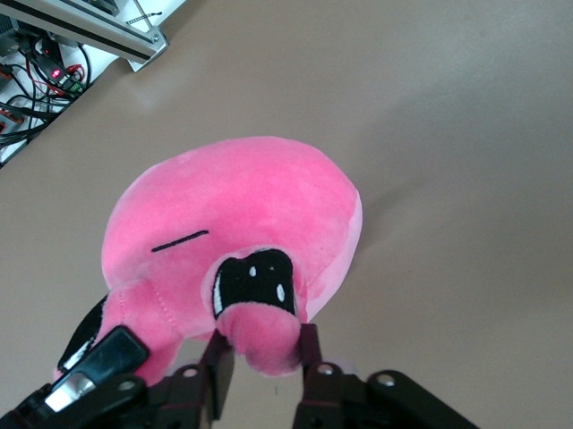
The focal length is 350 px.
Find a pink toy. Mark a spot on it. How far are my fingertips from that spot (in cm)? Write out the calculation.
Where the fingertips would meet: at (265, 341), depth ≈ 16.4 cm
Pink toy: at (231, 239), depth ≈ 19.2 cm
Forward = object depth − fingertip depth = 19.2 − 16.4 = 2.8 cm
Right of the fingertips ≈ -2.1 cm
Down from the fingertips ≈ -4.7 cm
Total distance = √(forward² + right² + down²) = √(2.8² + (-2.1)² + (-4.7)²) = 5.9 cm
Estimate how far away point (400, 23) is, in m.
0.50
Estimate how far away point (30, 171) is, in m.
0.73
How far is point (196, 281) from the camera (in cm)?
20.0
